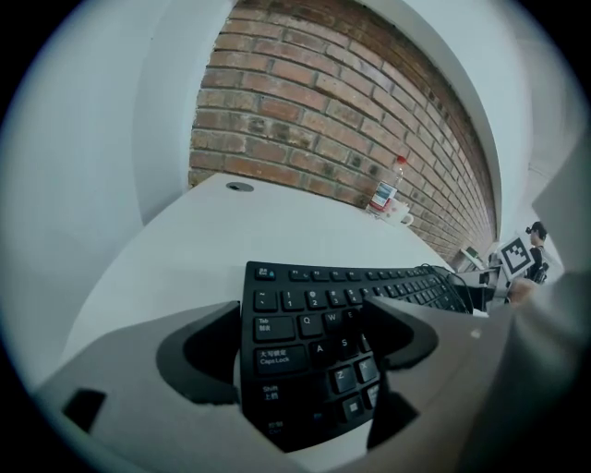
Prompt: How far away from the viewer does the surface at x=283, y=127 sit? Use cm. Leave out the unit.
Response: 32.5

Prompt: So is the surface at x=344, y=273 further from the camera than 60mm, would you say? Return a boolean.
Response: true

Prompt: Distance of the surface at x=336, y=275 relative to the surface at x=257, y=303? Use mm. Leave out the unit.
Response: 71

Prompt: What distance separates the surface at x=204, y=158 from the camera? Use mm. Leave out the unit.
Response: 327

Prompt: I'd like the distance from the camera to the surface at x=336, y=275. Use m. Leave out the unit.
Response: 0.121

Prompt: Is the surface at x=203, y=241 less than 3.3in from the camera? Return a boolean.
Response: false

